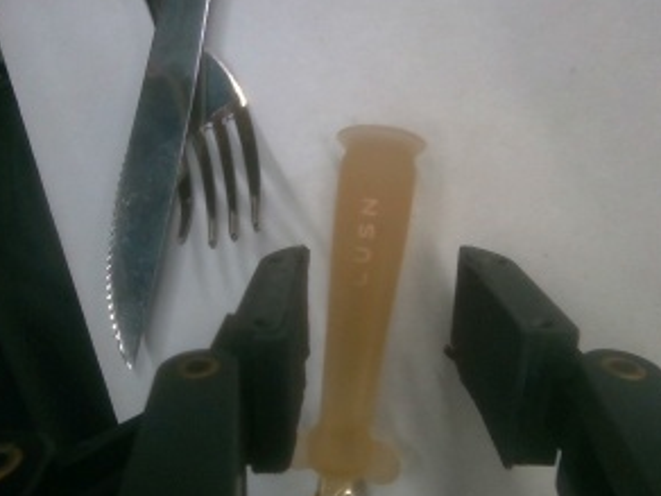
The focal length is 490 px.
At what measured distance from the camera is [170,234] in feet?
0.438

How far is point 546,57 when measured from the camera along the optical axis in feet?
0.408

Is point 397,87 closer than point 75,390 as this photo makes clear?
Yes

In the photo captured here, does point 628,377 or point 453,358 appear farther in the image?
point 453,358

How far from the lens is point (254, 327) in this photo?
0.074 m

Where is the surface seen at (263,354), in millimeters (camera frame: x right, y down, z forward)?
(-10, 15, 71)

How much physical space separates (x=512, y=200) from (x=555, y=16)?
50 millimetres

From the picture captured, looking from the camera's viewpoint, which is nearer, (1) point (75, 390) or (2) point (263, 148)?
(2) point (263, 148)

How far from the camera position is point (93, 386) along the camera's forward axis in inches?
7.29

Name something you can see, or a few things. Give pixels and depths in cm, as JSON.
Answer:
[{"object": "fork", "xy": [220, 100], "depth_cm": 13.5}, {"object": "translucent amber handle", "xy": [376, 261], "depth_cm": 11.0}]

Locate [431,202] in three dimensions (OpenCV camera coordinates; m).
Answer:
(0.025, -0.011, 0.124)

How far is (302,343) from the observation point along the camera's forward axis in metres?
0.087

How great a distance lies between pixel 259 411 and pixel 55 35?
13.6 centimetres

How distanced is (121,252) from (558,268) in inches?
4.37

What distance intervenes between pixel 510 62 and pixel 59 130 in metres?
0.127

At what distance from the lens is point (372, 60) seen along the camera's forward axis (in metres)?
0.132

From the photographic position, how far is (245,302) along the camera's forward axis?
8.1 cm

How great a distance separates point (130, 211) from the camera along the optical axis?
13.1 centimetres
